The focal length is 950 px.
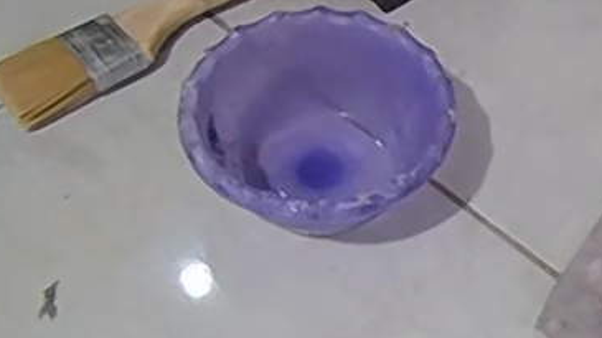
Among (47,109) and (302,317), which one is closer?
(302,317)

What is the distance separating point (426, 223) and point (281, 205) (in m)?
0.094

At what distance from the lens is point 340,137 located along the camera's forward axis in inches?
19.98

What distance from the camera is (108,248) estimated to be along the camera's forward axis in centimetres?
47.7

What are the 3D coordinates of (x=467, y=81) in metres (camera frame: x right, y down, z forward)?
(0.094, -0.050, 0.536)

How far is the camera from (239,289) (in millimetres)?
455

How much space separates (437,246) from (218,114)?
12.8 cm

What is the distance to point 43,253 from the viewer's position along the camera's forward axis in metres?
0.478

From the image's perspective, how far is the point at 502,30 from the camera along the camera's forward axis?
562 mm

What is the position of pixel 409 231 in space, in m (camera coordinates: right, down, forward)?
(0.054, 0.031, 0.472)

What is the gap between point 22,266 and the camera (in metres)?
0.472

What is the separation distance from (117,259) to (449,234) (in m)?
0.163

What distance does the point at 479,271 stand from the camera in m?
0.458

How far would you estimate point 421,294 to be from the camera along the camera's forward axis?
0.451 m

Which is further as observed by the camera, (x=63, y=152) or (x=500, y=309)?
(x=63, y=152)

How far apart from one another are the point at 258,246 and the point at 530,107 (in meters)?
0.171

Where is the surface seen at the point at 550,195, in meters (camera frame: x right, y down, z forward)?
(0.128, 0.014, 0.483)

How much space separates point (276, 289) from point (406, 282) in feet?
0.204

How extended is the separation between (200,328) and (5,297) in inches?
3.77

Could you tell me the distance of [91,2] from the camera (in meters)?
0.609

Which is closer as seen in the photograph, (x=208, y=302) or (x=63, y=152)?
(x=208, y=302)
